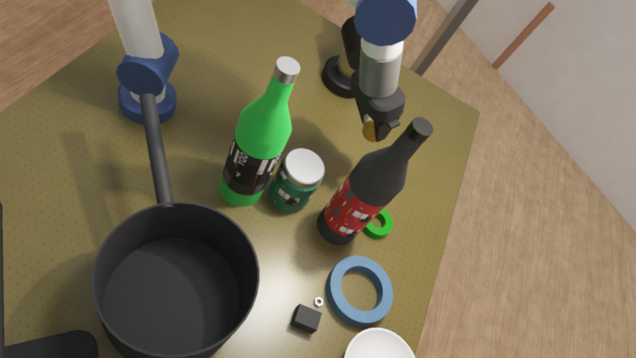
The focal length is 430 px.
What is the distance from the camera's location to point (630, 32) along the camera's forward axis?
89.96 inches

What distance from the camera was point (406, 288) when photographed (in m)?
0.774

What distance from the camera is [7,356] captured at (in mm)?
525

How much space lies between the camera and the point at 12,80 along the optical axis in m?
1.714

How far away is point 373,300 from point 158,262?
1.159ft

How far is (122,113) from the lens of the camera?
762mm

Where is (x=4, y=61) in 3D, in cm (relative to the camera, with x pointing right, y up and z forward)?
(-126.3, 47.1, 174.3)

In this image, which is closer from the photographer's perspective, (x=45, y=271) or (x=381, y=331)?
(x=45, y=271)

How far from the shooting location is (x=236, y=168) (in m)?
0.662

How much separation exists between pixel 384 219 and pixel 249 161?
308mm

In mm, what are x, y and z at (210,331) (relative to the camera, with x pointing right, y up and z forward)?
(-154, -218, 623)

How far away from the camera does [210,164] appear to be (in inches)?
30.26

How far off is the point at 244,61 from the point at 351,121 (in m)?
0.262

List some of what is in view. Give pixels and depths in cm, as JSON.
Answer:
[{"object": "jar", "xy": [296, 180], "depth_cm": 68.8}, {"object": "block", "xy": [306, 318], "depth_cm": 65.8}, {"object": "bottle", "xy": [260, 138], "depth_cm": 59.2}, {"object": "pot", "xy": [172, 272], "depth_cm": 64.7}]

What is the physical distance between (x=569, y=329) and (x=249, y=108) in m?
2.057

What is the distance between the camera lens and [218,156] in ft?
2.568

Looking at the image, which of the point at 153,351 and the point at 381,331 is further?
the point at 381,331
